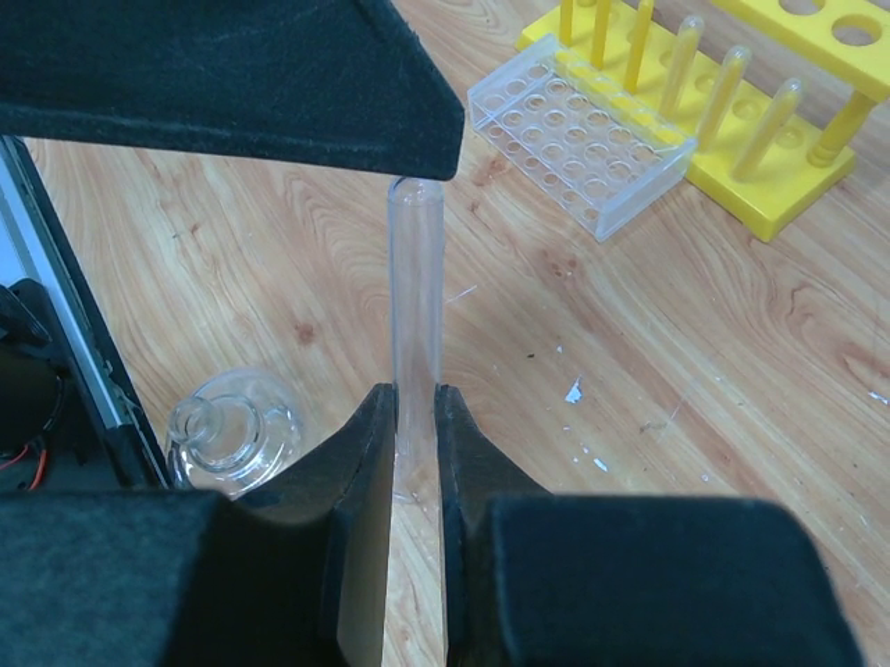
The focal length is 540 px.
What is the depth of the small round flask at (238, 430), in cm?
27.2
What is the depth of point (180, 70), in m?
0.077
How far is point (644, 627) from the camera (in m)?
0.029
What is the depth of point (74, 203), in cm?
42.9
